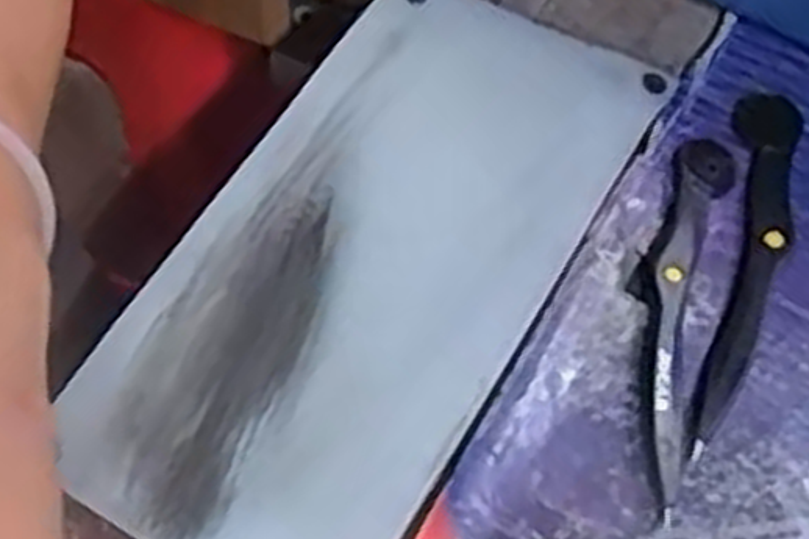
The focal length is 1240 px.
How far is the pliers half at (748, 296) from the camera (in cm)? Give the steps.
Edge pixels: (753, 92), (702, 451)
True size ≈ 10.1 cm
Size in the image = √((753 - 702)² + (451 - 92)²) = 363 px
Distance from the camera = focal length × true size / size in the image = 1240 × 10.1 / 363 = 34.5 cm
